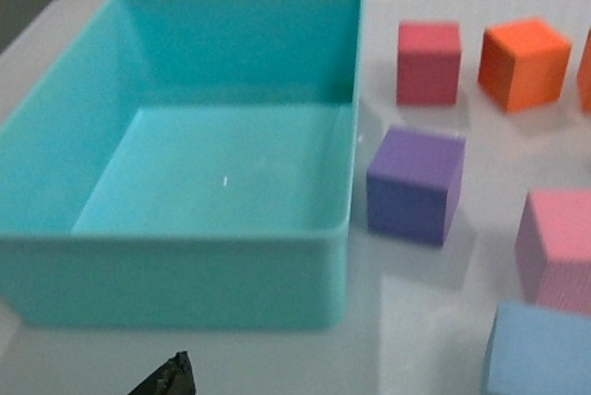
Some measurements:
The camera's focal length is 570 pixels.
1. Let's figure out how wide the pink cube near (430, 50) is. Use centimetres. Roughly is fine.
Approximately 6 cm.
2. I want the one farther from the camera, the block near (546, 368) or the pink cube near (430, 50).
The pink cube.
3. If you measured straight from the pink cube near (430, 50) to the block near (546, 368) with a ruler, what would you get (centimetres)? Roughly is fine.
Approximately 33 cm.
